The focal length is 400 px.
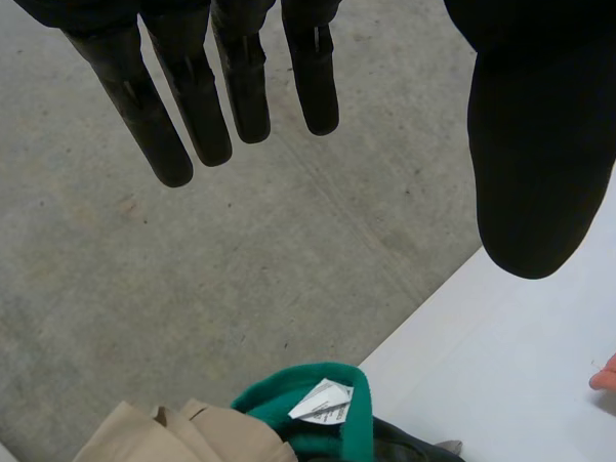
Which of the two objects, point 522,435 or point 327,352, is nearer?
point 522,435

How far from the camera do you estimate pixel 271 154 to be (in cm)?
62.8

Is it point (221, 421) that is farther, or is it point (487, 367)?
point (487, 367)

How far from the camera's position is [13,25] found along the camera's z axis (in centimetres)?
57.6

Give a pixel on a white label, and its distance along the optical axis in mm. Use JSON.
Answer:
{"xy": [322, 406], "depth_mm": 297}

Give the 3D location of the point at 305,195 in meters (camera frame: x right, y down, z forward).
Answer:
(-0.003, -0.056, 0.632)

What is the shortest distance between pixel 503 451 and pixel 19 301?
1.982 ft

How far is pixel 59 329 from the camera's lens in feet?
1.83

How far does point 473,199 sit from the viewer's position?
681 millimetres

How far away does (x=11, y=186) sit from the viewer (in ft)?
1.84

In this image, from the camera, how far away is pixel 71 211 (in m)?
0.57

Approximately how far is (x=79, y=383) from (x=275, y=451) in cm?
44.9

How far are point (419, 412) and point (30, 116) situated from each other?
2.092 ft

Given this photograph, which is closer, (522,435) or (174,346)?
(522,435)

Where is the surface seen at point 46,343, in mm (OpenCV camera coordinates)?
(-361, 156, 553)

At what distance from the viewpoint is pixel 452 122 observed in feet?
2.25

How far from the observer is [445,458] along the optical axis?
0.29 meters

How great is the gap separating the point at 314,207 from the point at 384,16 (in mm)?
350
